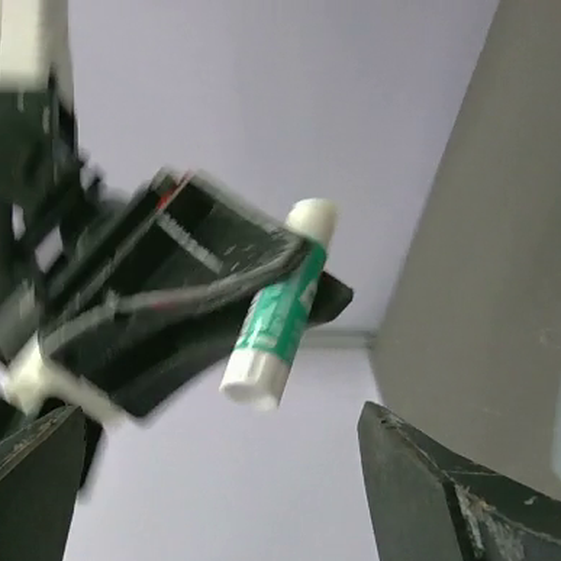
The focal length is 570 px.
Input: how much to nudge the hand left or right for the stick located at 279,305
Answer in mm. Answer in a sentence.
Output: The sideways correction needed to align the end effector with the stick located at 279,305 is 19 mm to the right.
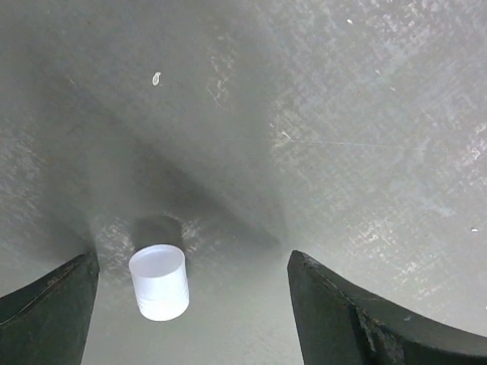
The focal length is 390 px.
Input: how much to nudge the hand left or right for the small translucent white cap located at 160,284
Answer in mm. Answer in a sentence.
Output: The sideways correction needed to align the end effector with the small translucent white cap located at 160,284 is 11 mm to the left.
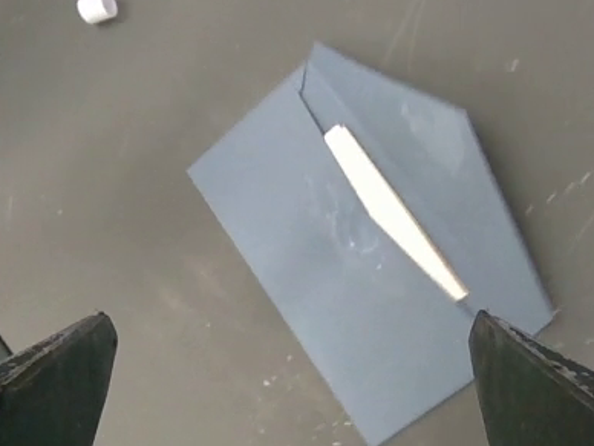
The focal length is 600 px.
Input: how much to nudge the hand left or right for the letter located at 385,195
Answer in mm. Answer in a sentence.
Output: The sideways correction needed to align the end effector with the letter located at 385,195 is 51 mm to the right.
